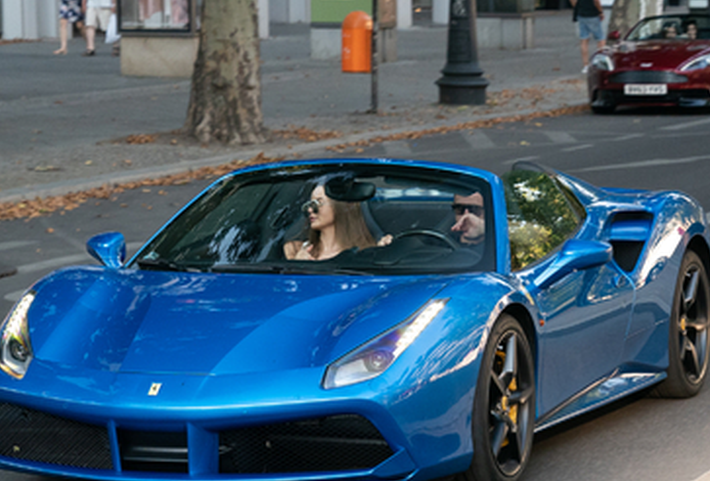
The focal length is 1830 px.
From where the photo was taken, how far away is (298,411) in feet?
18.5

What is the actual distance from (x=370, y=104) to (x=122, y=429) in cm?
1908

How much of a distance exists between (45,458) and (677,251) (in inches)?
119

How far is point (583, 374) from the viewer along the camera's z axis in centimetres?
689

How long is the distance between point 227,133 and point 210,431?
46.6 ft

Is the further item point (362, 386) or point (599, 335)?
point (599, 335)

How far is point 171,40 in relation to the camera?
95.1 ft

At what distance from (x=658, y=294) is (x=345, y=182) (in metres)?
1.49

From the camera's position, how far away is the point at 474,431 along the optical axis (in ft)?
19.5

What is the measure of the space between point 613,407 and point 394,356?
227 centimetres

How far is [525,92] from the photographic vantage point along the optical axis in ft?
89.3

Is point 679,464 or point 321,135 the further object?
point 321,135

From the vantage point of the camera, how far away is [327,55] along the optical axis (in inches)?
1340

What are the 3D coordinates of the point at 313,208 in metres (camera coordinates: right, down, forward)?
(-0.15, -0.12, 6.78)

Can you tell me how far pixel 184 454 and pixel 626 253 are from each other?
2506 mm

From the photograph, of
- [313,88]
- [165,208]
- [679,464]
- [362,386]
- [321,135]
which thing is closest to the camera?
[362,386]

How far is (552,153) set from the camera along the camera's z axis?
1919cm

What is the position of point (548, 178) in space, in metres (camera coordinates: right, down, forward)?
(0.78, -0.25, 7.39)

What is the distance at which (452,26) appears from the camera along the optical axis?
969 inches

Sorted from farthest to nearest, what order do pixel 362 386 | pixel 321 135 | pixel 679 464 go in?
pixel 321 135 > pixel 679 464 > pixel 362 386

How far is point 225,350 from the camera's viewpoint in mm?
5780

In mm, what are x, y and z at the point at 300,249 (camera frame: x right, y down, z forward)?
(-200, 32, 6677)

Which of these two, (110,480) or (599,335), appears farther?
(599,335)
